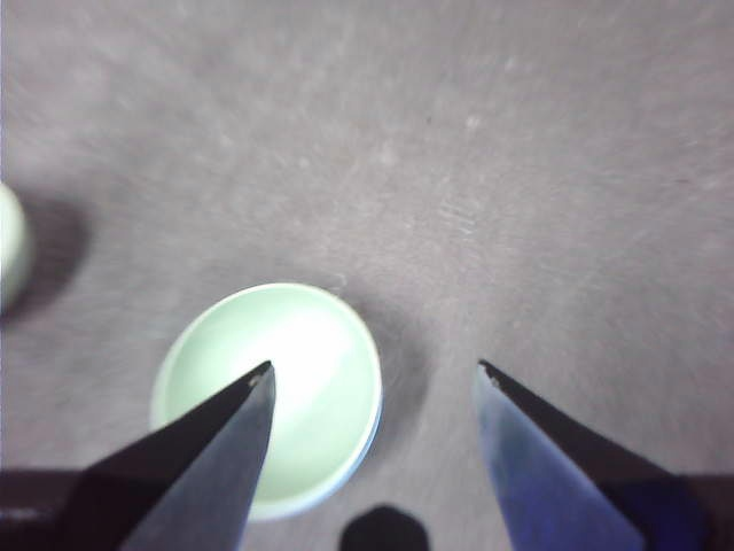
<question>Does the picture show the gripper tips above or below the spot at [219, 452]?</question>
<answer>above</answer>
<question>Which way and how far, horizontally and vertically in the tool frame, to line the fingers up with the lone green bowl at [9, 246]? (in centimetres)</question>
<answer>left 26.3; down 4.4</answer>
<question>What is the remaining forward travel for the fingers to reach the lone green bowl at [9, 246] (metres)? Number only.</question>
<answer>0.241</answer>
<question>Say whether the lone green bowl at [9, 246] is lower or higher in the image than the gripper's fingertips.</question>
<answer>higher</answer>
